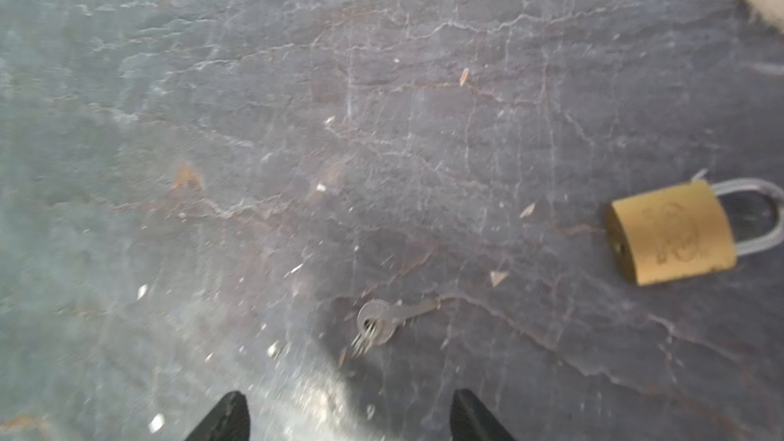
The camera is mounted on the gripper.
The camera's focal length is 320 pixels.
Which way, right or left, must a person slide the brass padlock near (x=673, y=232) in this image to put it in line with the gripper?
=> left
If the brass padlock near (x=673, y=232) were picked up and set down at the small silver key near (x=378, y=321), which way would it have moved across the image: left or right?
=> left
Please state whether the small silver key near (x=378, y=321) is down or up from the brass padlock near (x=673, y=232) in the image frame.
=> down
